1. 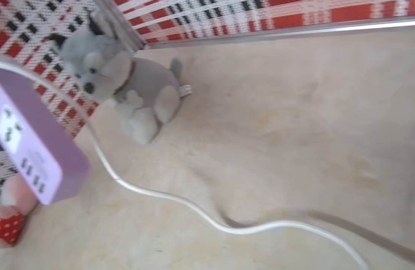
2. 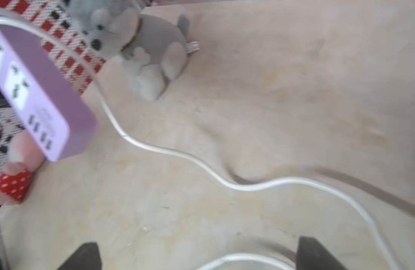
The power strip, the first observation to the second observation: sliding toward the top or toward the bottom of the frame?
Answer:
Toward the top
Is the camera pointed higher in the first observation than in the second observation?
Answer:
Yes
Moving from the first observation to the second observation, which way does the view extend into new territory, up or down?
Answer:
Down
